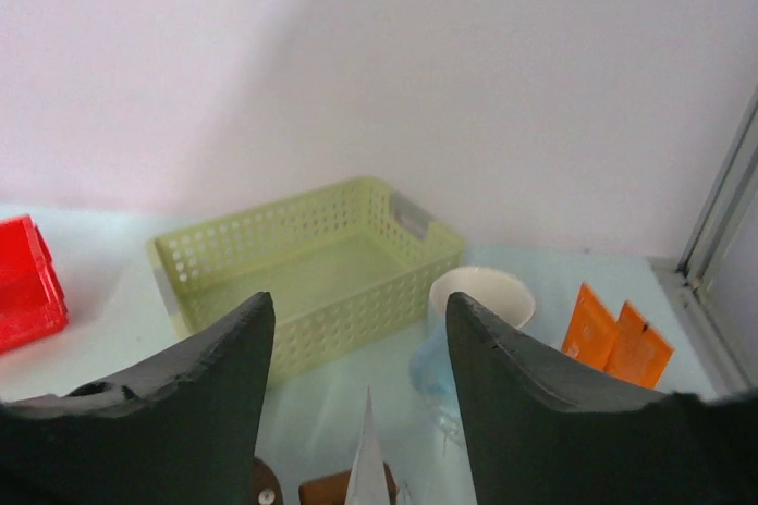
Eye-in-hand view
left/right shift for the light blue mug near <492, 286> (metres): right by 0.114
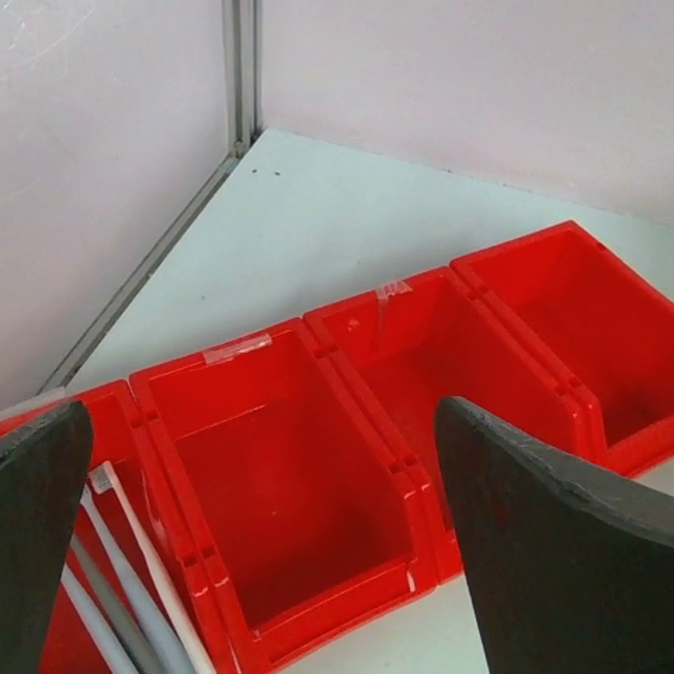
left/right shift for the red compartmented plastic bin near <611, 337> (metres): right by 0.268
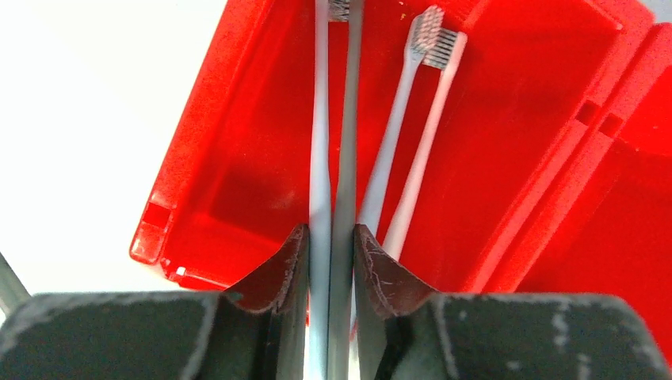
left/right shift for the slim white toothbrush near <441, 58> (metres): right by 0.052
